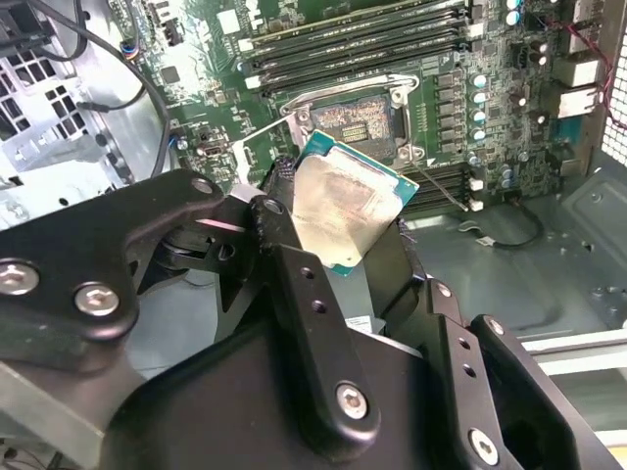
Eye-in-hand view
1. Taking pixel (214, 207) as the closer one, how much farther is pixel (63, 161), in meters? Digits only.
0.13
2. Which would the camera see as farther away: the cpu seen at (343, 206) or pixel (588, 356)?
pixel (588, 356)
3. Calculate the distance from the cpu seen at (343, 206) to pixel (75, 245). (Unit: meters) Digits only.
0.10
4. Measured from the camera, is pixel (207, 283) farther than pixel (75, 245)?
Yes
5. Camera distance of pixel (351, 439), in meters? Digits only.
0.06
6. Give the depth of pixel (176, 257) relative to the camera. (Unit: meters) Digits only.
0.10
